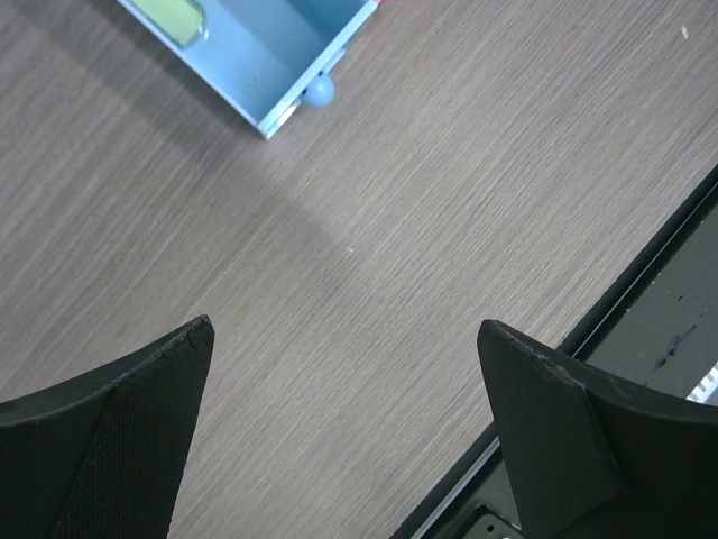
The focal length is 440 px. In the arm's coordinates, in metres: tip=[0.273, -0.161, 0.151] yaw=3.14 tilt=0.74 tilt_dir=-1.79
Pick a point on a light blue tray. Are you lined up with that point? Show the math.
Light blue tray: at (267, 53)
Spot straight below the gripper: (310, 267)
Gap right in the image ≈ -0.024 m
Gap up in the image ≈ 0.125 m
Image right, in the arm's axes = (cos(yaw), sin(yaw)) = (cos(3.14), sin(3.14)) = (-1.000, 0.002)
Image up, in the arm's axes = (-sin(yaw), cos(yaw)) = (-0.002, -1.000)
Move = gap right × image right + gap up × image up = -0.024 × (-1.000, 0.002) + 0.125 × (-0.002, -1.000) = (0.024, -0.125) m
New position = tip + move = (0.273, -0.161) + (0.024, -0.125) = (0.297, -0.286) m
Distance to move = √(0.024² + (-0.125)²) = 0.127 m
Lined up (within 0.02 m)? 0.127 ≥ 0.02, so no
